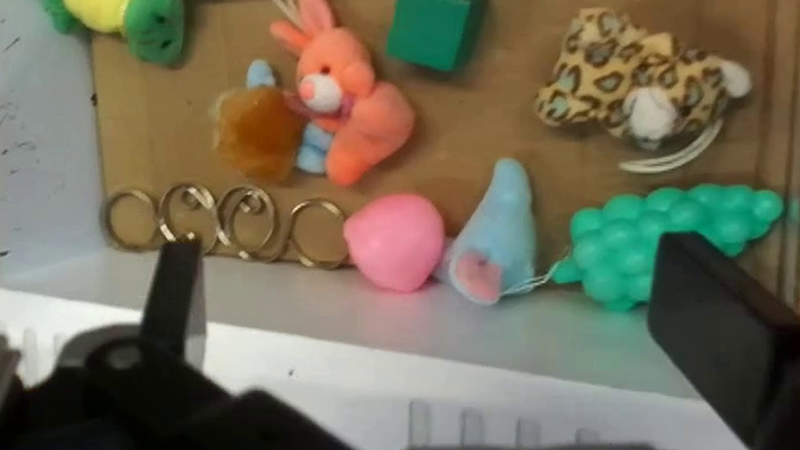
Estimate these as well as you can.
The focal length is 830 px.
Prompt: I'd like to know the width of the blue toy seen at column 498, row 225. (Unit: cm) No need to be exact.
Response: Looks like 3 cm.

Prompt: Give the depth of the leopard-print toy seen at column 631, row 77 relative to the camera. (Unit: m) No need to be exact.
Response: 0.31 m, roughly.

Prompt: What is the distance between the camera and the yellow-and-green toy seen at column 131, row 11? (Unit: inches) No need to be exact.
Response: I'd estimate 16 in.

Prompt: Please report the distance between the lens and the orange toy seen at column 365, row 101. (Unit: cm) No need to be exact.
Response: Roughly 35 cm from the viewpoint.

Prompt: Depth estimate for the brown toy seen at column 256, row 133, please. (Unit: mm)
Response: 388 mm from the camera.

